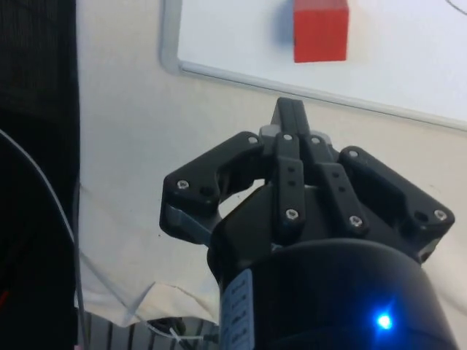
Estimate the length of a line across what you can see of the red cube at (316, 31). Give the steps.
Real span ≈ 4.8 cm
Edge pixels: (293, 31), (347, 31)
Span in the image = 347 − 293 = 54 px
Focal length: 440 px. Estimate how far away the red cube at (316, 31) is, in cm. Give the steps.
Depth = focal length × real span / span in the image = 440 × 4.8 / 54 = 39.1 cm
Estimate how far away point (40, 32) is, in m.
1.210
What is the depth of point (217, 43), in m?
0.478
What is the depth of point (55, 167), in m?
1.496
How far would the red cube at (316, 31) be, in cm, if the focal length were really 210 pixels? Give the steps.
Depth = focal length × real span / span in the image = 210 × 4.8 / 54 = 18.7 cm
